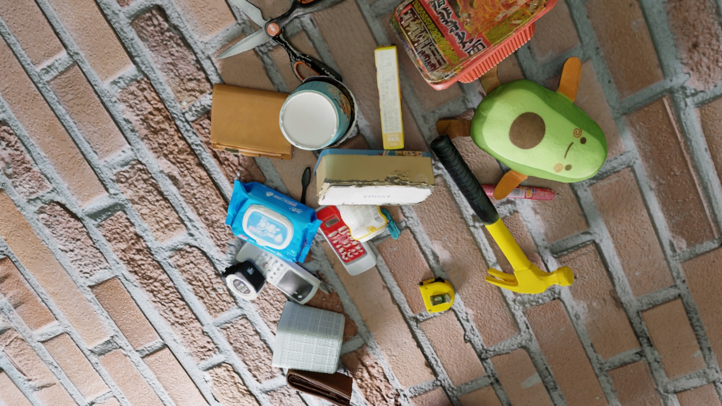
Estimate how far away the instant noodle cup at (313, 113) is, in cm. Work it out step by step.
Edge pixels: (279, 114), (357, 114)
Actual span ≈ 10.9 cm
Span in the image = 357 − 279 = 78 px
Focal length ≈ 520 px
Depth = focal length × actual span ÷ span in the image = 520 × 10.9 ÷ 78 = 72.7 cm
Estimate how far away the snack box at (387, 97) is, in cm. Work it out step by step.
Edge pixels: (385, 46), (394, 149)
Actual span ≈ 15.0 cm
Span in the image = √((394 − 385)² + (149 − 46)²) = 103 px
Depth = focal length × actual span ÷ span in the image = 520 × 15.0 ÷ 103 = 75.7 cm
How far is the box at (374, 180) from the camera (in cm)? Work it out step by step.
Edge pixels: (315, 176), (434, 177)
Actual span ≈ 17.5 cm
Span in the image = √((434 − 315)² + (177 − 176)²) = 119 px
Depth = focal length × actual span ÷ span in the image = 520 × 17.5 ÷ 119 = 76.5 cm
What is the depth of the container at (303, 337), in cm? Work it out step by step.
Edge pixels: (314, 307), (302, 370)
Actual span ≈ 11.3 cm
Span in the image = √((314 − 302)² + (370 − 307)²) = 64 px
Depth = focal length × actual span ÷ span in the image = 520 × 11.3 ÷ 64 = 91.8 cm
